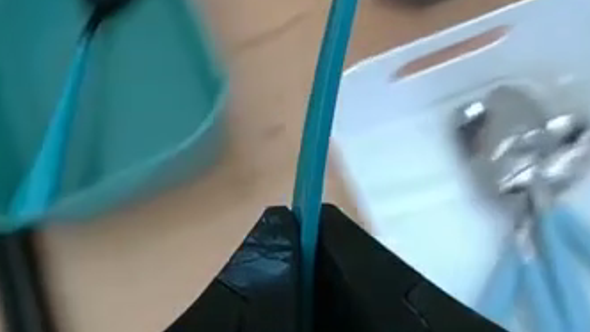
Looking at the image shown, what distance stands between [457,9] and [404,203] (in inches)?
5.03

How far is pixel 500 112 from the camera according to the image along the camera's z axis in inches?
12.38

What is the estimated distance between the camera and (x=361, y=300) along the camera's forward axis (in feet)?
0.230

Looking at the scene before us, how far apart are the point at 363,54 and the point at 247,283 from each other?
0.286 meters

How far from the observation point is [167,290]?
301 millimetres

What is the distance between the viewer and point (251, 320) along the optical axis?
2.52 inches

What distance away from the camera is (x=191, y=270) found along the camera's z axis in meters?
0.304

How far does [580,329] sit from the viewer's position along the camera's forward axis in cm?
28.6

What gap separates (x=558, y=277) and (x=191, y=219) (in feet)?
0.608

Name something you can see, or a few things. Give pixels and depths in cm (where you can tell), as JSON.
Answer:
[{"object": "thin light-blue handle", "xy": [345, 22]}, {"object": "white tray", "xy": [585, 166], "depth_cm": 31.3}, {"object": "teal tray", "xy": [16, 41], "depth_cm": 34.1}]

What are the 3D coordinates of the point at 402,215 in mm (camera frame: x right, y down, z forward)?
(54, 25, 306)

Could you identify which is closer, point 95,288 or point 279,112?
point 95,288

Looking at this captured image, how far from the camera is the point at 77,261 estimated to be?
0.304 m

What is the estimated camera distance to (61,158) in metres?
0.309

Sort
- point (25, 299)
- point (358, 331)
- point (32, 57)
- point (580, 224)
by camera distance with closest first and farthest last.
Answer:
point (358, 331)
point (25, 299)
point (580, 224)
point (32, 57)

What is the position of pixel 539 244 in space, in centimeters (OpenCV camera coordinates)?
(11.9, 3.8, 30.0)

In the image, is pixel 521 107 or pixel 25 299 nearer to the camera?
pixel 25 299

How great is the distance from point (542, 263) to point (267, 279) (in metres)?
0.257
